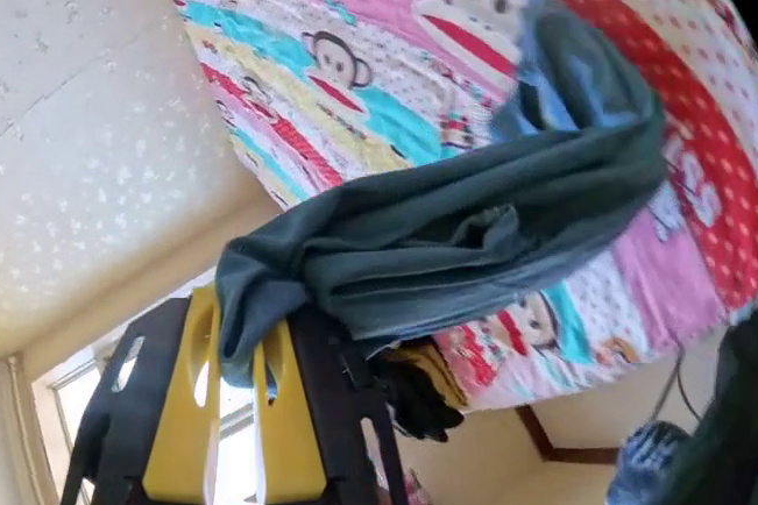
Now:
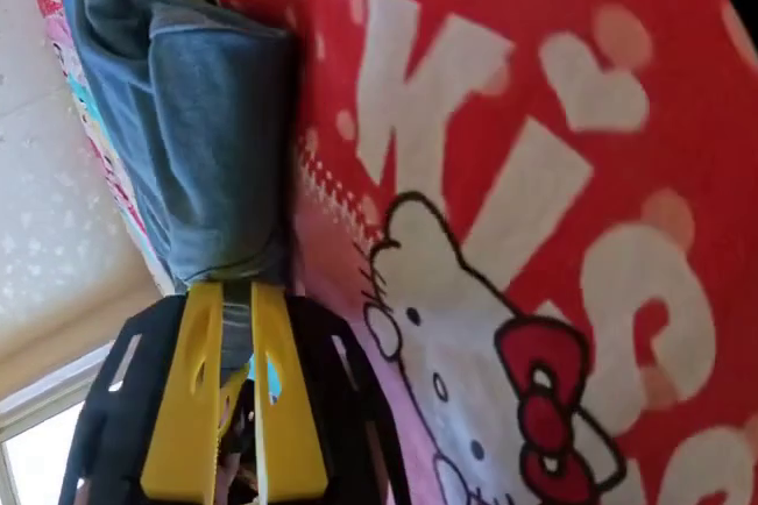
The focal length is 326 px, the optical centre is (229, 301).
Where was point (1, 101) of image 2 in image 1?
[113, 34]
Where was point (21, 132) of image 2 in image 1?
[134, 62]
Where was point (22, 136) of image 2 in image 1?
[135, 67]
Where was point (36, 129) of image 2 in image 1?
[149, 59]
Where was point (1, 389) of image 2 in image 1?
[113, 317]
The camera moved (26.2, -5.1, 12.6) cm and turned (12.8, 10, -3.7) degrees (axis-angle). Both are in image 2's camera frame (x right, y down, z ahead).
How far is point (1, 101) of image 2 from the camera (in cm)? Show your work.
Match in image 1: (113, 34)
Lens distortion: too large to triangulate
Depth ~ 79.5 cm
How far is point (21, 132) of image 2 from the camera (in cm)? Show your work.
Match in image 1: (134, 62)
Lens distortion: too large to triangulate
Depth ~ 90.6 cm
